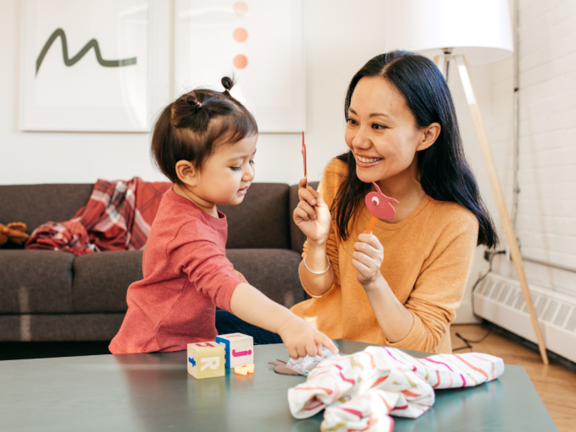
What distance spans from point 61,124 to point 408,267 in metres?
2.81

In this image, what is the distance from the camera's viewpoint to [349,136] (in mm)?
1178

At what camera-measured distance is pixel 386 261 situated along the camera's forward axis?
124cm

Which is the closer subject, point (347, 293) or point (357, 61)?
point (347, 293)

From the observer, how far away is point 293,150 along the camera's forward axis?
3392 millimetres

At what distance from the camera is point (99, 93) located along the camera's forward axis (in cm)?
329

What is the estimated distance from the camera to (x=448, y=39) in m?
2.29

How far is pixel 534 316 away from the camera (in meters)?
2.40

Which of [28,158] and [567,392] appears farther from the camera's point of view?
[28,158]

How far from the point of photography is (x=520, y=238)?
2.91 meters

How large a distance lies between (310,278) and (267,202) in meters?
1.77

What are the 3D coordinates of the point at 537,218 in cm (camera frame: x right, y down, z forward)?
(138, 1, 272)

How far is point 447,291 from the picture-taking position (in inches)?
44.4

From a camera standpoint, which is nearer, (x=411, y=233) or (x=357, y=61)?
(x=411, y=233)

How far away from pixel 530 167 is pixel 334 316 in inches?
79.9

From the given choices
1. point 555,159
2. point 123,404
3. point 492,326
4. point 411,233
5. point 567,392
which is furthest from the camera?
point 492,326

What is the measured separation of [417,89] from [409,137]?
11cm

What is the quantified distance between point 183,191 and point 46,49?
2766mm

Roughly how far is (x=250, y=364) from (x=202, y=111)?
505 millimetres

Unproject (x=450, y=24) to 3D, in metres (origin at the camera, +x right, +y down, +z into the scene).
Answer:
(0.75, -0.88, 2.29)

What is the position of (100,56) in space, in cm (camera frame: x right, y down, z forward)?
(-123, -104, 329)

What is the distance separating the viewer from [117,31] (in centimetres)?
328

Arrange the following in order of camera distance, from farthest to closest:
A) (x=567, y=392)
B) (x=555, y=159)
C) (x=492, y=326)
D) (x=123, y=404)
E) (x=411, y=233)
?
1. (x=492, y=326)
2. (x=555, y=159)
3. (x=567, y=392)
4. (x=411, y=233)
5. (x=123, y=404)
